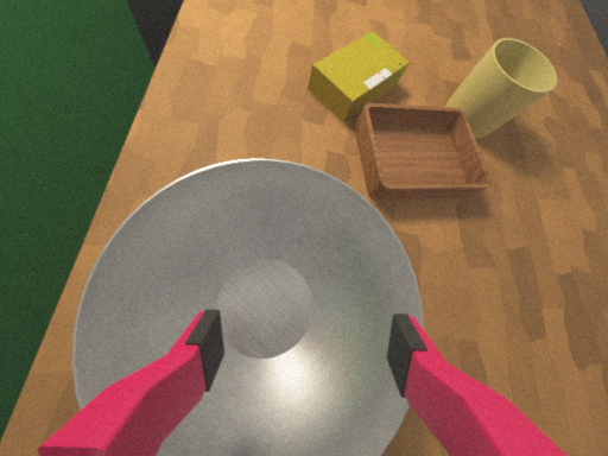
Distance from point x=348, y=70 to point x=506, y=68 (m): 0.20
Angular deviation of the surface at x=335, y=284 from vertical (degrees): 50
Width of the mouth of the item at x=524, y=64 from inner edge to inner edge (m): 0.07
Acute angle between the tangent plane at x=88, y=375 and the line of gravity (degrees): 8
